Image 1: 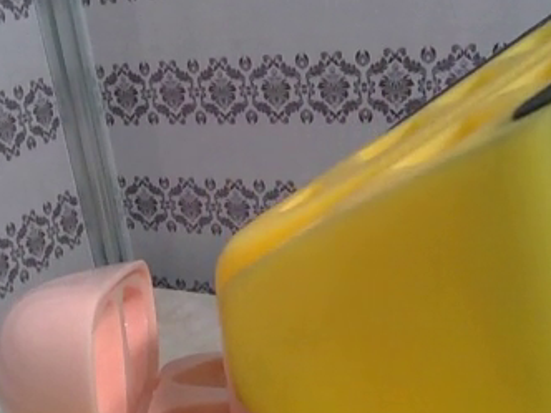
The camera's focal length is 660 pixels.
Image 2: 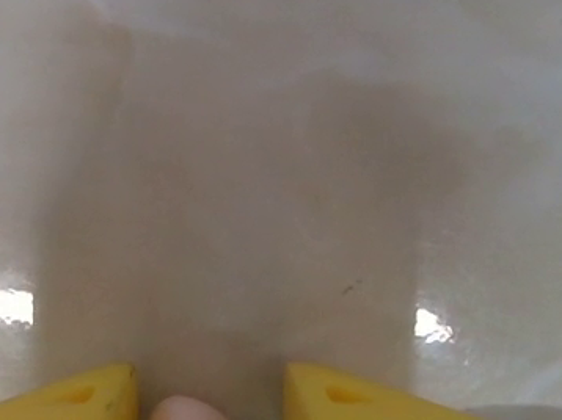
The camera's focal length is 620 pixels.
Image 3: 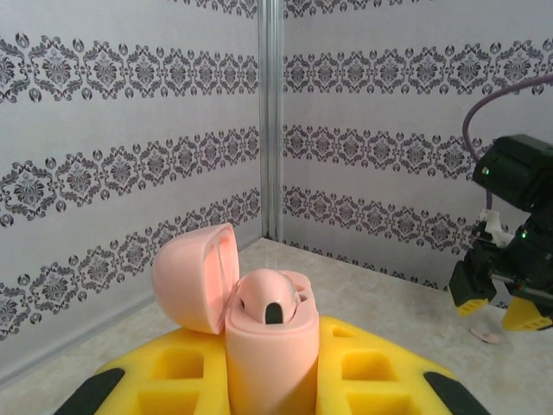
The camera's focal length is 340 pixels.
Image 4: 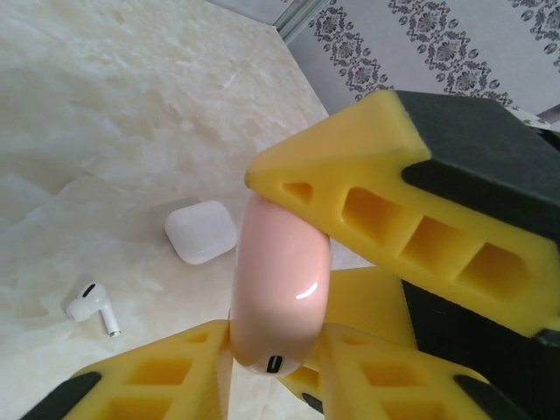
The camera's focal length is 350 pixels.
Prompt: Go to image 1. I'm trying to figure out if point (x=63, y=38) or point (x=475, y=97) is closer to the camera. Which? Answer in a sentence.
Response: Of point (x=63, y=38) and point (x=475, y=97), the lower depth value goes to point (x=475, y=97).

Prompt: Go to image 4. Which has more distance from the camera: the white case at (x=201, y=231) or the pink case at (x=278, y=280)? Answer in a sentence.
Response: Comparing the white case at (x=201, y=231) and the pink case at (x=278, y=280), the more distant object is the white case.

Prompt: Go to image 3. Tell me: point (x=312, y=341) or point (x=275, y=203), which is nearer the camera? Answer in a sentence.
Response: From the camera's viewpoint, the closer of point (x=312, y=341) and point (x=275, y=203) is point (x=312, y=341).

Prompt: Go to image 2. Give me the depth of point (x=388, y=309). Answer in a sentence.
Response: From where the picture was taken, point (x=388, y=309) is about 92 millimeters away.

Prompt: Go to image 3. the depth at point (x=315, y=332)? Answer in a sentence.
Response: Point (x=315, y=332) has a depth from the camera of 68 millimeters.

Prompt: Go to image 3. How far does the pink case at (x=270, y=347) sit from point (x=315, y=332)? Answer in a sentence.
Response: As the crow flies, point (x=315, y=332) to the pink case at (x=270, y=347) is 10 millimeters.

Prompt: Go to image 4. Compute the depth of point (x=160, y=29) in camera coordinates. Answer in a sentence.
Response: Point (x=160, y=29) has a depth from the camera of 379 millimeters.

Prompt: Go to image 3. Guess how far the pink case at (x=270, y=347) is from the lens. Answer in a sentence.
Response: The distance between the camera and the pink case at (x=270, y=347) comes out to 64 millimeters.

